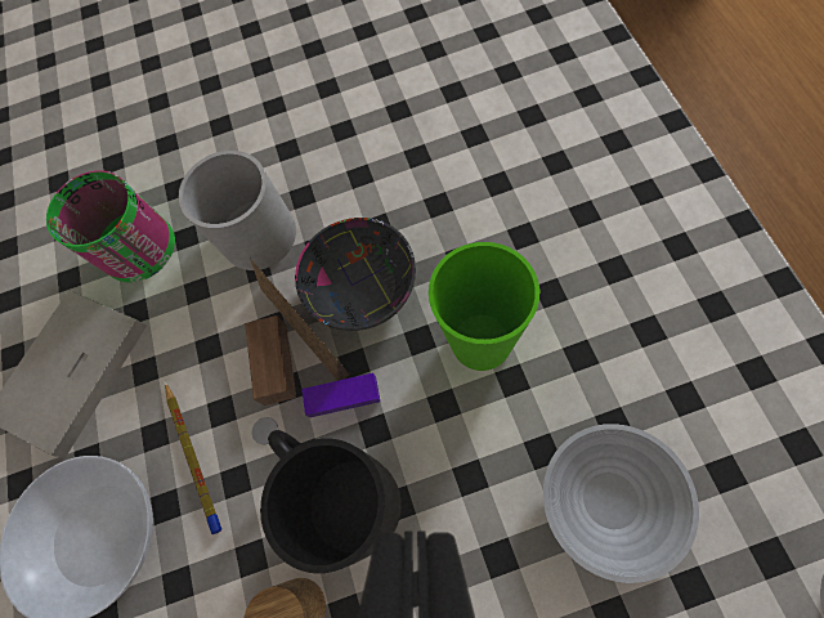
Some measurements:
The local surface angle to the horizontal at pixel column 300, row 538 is 89°.
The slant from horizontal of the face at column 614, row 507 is 0°.
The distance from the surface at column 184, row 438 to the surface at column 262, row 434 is 63 mm.
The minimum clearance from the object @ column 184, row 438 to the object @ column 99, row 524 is 33 mm.
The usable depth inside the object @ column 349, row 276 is 33 mm.
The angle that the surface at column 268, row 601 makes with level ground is 0°.
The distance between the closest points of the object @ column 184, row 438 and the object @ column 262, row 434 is 47 mm.
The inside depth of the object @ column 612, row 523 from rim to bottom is 25 mm.
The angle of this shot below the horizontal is 68°.
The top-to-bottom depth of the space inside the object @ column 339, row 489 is 91 mm.
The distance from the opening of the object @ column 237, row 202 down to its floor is 72 mm.
